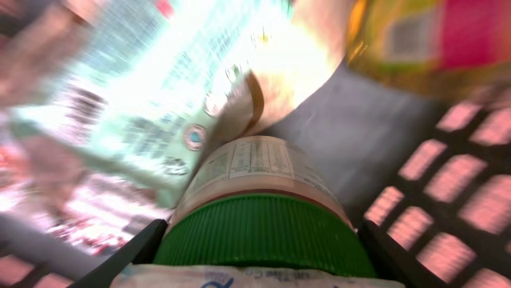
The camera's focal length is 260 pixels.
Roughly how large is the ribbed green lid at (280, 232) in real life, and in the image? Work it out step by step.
Physical span ≈ 5.2 cm
Edges: (175, 226), (356, 237)
Span in pixels = sqrt((356 - 175)^2 + (237 - 226)^2) = 181 px
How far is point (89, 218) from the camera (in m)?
0.15
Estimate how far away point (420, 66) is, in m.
0.10
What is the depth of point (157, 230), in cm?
7.9
